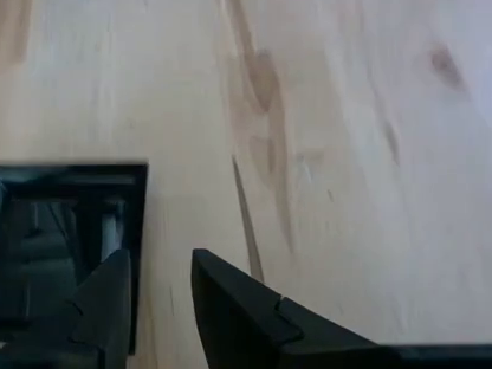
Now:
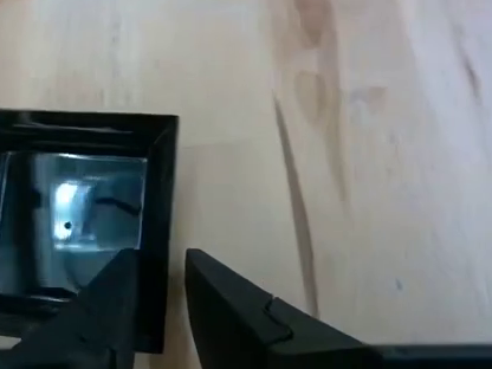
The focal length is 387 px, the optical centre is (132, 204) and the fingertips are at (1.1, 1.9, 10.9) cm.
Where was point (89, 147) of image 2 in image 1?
[77, 192]
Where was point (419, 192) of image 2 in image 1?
[352, 241]
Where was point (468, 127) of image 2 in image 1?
[390, 184]
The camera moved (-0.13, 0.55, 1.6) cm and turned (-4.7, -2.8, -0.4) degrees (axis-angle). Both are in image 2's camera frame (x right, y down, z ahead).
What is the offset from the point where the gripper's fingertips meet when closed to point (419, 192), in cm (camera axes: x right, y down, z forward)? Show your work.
Same point in image 1: (352, 241)
Lens distortion: small
Corrected for the turn = (352, 241) rotated by (4.7, 2.8, 0.4) degrees = (376, 211)
Shift in x = 376 - 419 = -43 px
Pixels from centre = 376 - 132 = 244 px
Depth = (focal length × move right - pixels from centre × move ahead) / shift = (387 × (-0.13) - 244 × 1.6) / (-43) = (-50.31 - 390.4) / (-43) = -440.71 / (-43) = 10.2 cm
Right of the camera = (x - centre x) × depth / focal length = (419 - 132) × 10.2 / 387 = 7.6 cm
Down from the camera = (y - centre y) × depth / focal length = (192 - 204) × 10.2 / 387 = -0.3 cm
From the fingertips = (right, down, depth) - fingertips = (7.6, -0.3, 10.2) - (1.1, 1.9, 10.9) = (6.5, -2.2, -0.7) cm
Between the fingers? no
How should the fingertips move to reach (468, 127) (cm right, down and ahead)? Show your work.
Same point in image 1: (390, 184)
Lens distortion: small
Corrected for the turn = (390, 184) rotated by (4.7, 2.8, 0.4) degrees = (421, 153)
Shift in x = 421 - 468 = -47 px
Pixels from centre = 421 - 132 = 289 px
Depth = (focal length × move right - pixels from centre × move ahead) / shift = (387 × (-0.13) - 289 × 1.6) / (-47) = (-50.31 - 462.4) / (-47) = -512.71 / (-47) = 10.9 cm
Right of the camera = (x - centre x) × depth / focal length = (468 - 132) × 10.9 / 387 = 9.5 cm
Down from the camera = (y - centre y) × depth / focal length = (127 - 204) × 10.9 / 387 = -2.2 cm
From the fingertips = (right, down, depth) - fingertips = (9.5, -2.2, 10.9) - (1.1, 1.9, 10.9) = (8.4, -4.1, 0.0) cm
Between the fingers? no
